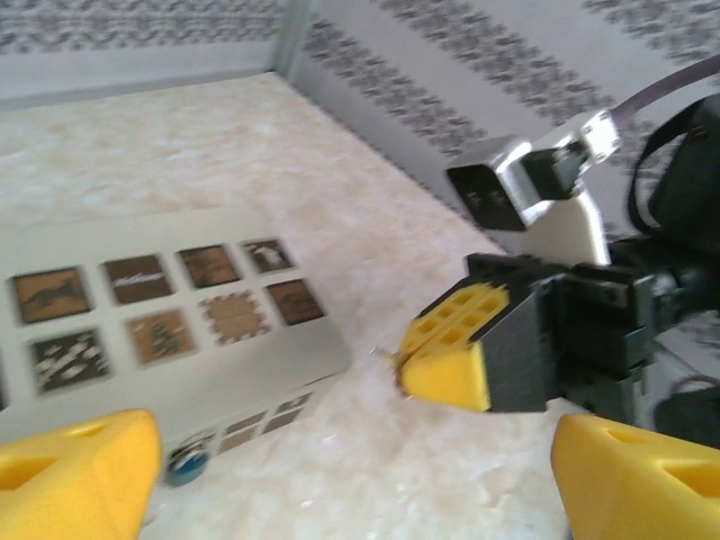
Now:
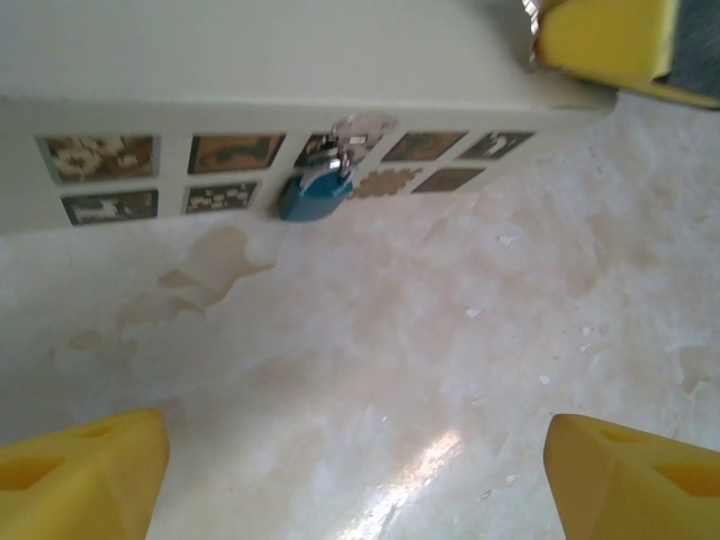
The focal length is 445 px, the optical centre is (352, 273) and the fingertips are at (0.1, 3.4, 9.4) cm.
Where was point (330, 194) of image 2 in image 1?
[193, 468]
